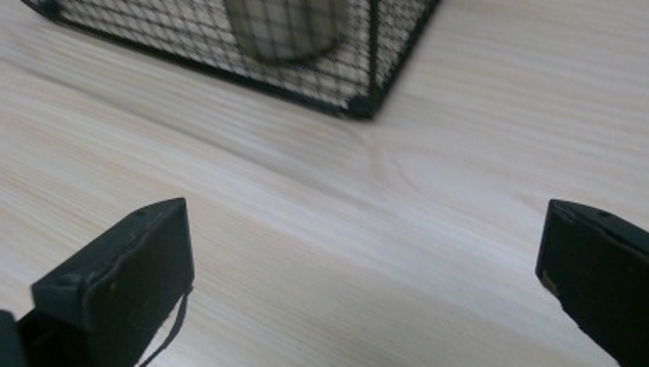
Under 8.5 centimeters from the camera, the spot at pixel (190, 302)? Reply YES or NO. NO
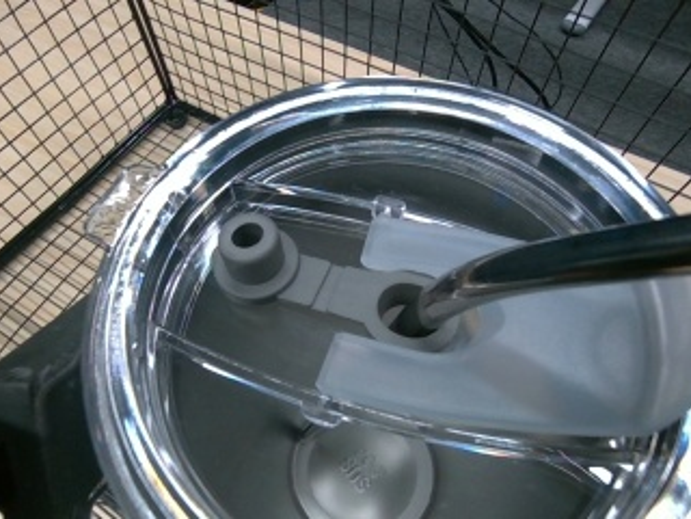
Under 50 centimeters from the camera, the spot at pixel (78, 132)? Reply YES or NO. YES
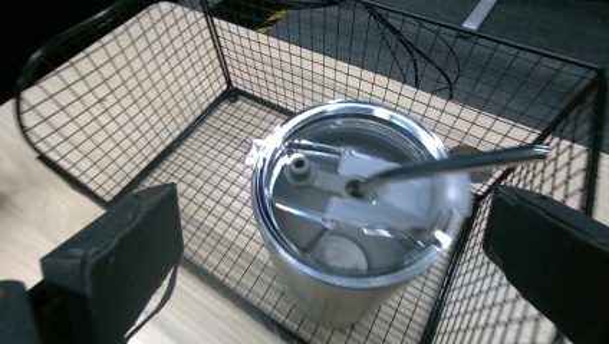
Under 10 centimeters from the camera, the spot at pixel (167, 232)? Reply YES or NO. YES
